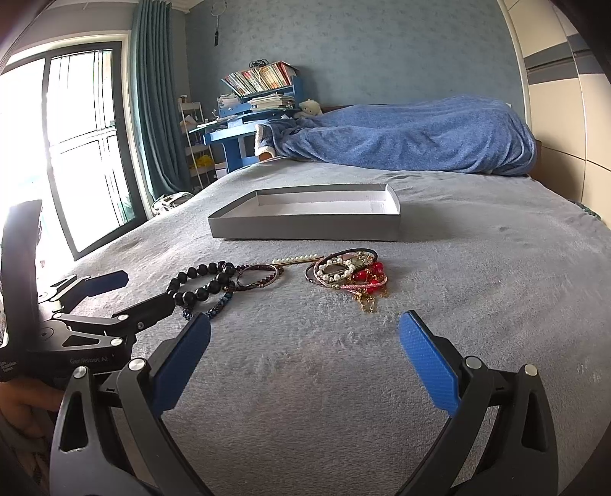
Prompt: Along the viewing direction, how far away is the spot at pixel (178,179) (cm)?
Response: 191.5 cm.

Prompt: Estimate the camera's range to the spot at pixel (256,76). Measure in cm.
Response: 149.7 cm.

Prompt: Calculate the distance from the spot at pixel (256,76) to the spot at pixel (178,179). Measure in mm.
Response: 1159 mm.

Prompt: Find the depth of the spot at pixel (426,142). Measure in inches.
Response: 32.8 in.

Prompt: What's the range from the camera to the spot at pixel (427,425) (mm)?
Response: 89 mm.

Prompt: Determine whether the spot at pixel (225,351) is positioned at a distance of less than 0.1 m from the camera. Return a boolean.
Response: False

